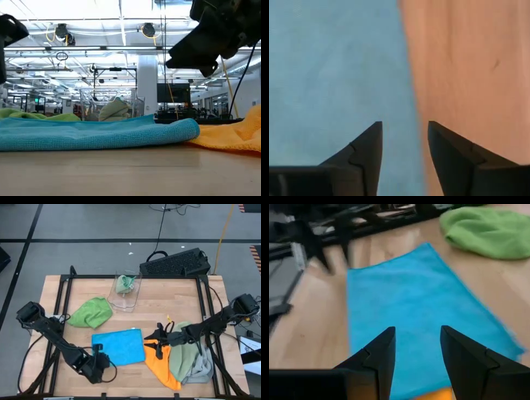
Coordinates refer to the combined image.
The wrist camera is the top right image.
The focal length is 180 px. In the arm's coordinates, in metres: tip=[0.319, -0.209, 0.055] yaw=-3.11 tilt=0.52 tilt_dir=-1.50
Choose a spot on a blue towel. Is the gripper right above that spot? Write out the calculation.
Blue towel: at (308, 81)
Going straight down, the gripper lands at: (402, 130)
Gap right in the image ≈ -0.097 m
Gap up in the image ≈ 0.050 m
Image right, in the arm's axes = (cos(yaw), sin(yaw)) = (cos(-3.11), sin(-3.11)) = (-1.000, -0.032)
Image up, in the arm's axes = (-sin(yaw), cos(yaw)) = (0.032, -1.000)
Move = gap right × image right + gap up × image up = -0.097 × (-1.000, -0.032) + 0.050 × (0.032, -1.000) = (0.099, -0.047) m
Target = tip + move = (0.319, -0.209) + (0.099, -0.047) = (0.418, -0.256) m
Distance to move = √(0.099² + (-0.047)²) = 0.110 m
Lined up (within 0.02 m)? 0.110 ≥ 0.02, so no
